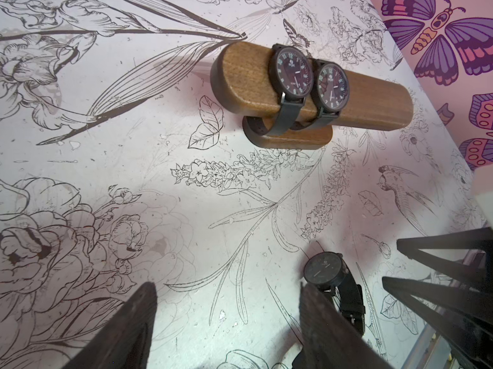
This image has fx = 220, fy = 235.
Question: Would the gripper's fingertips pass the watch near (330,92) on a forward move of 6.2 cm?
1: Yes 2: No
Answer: 2

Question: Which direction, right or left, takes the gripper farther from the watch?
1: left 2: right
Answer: 1

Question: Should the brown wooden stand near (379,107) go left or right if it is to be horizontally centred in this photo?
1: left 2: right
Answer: 1

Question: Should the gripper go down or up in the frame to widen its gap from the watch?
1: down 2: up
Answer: 1

